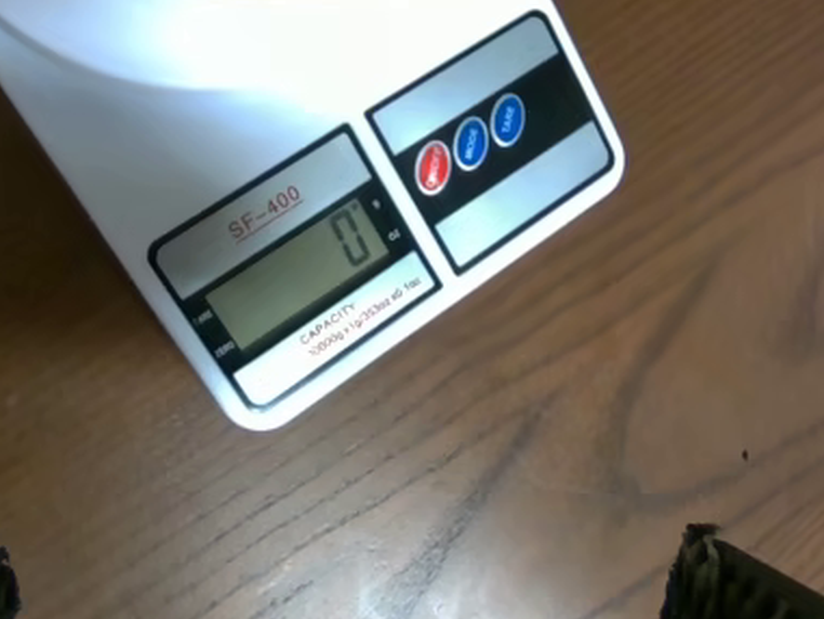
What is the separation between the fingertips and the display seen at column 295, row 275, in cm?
Roughly 11.5 centimetres.

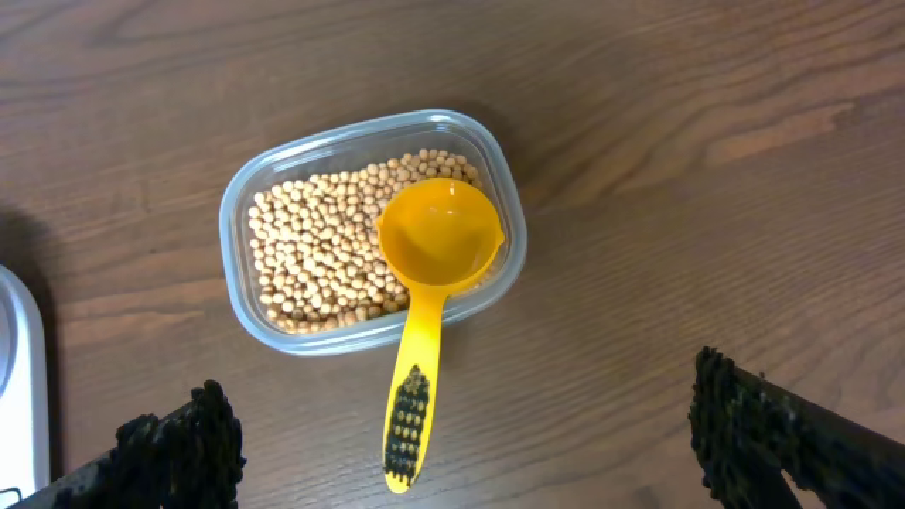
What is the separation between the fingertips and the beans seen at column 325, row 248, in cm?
Roughly 19.4 centimetres.

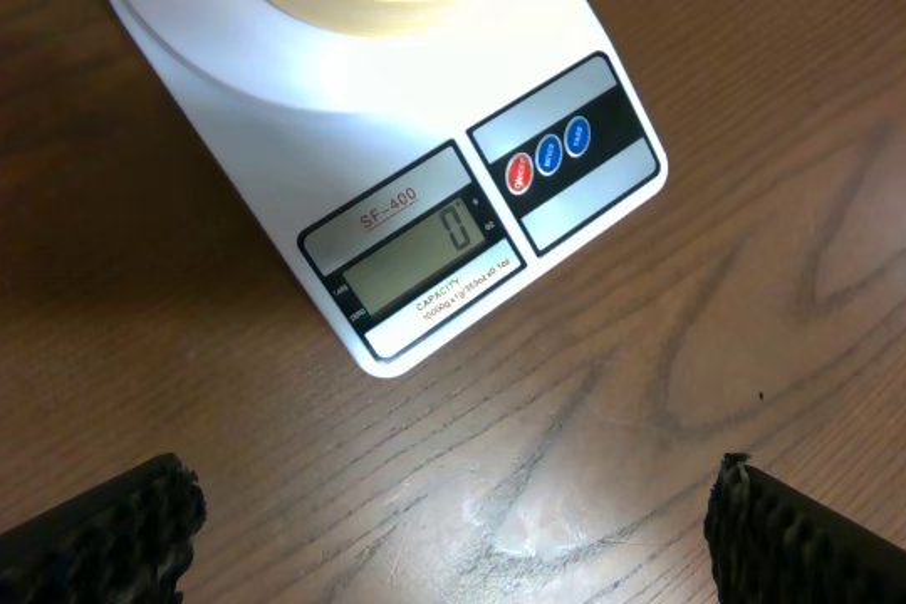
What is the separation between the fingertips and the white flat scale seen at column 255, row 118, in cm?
Roughly 14.5 centimetres.

